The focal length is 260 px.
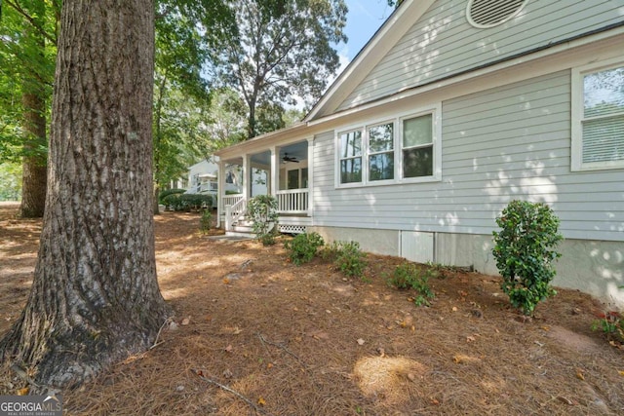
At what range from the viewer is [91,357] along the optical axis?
71.4 inches

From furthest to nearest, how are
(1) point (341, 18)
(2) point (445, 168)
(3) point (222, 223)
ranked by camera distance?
(1) point (341, 18), (3) point (222, 223), (2) point (445, 168)

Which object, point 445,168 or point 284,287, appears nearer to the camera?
point 284,287

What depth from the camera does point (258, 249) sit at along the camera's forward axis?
6.25 m

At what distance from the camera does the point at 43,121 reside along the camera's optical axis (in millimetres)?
8711

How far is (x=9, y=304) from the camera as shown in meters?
2.91

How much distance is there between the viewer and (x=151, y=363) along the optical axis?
1.90 m

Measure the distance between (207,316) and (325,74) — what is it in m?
17.0

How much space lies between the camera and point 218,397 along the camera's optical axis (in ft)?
5.49

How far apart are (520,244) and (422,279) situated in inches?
50.1

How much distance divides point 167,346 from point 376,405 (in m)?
1.67

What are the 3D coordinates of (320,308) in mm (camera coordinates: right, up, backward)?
(98, -1194, -3070)

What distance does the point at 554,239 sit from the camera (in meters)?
3.08

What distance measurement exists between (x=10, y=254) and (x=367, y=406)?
7.58m

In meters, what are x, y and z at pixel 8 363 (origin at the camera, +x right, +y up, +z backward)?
(-2.06, -1.06, -1.75)

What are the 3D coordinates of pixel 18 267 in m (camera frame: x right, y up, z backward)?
(-5.14, -1.04, -4.52)

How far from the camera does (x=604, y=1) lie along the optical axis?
4.18 metres

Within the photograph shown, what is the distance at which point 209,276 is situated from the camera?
13.9 ft

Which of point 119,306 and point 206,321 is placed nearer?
point 119,306

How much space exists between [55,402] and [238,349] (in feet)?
3.68

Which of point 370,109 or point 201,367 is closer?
point 201,367

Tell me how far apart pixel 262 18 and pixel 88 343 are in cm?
1623

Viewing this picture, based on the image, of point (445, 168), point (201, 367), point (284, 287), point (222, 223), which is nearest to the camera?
point (201, 367)
